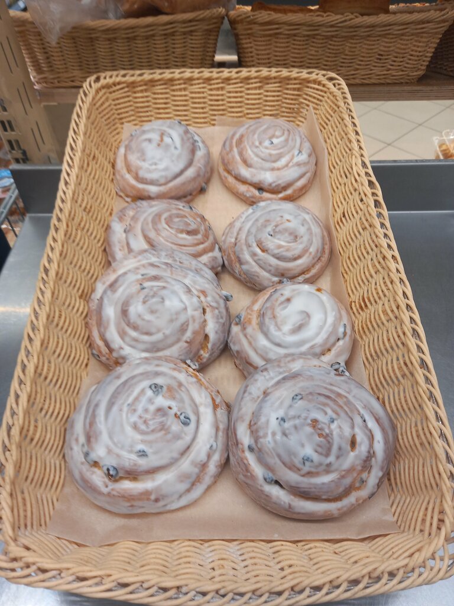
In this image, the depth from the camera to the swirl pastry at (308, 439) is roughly 50.8 centimeters.
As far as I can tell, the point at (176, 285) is 60.8 centimeters from the camera.
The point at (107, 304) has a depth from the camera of 61.2 centimeters.
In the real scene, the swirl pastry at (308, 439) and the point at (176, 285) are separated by 20.1 centimeters, point to point.
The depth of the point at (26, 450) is 53.6 centimeters.
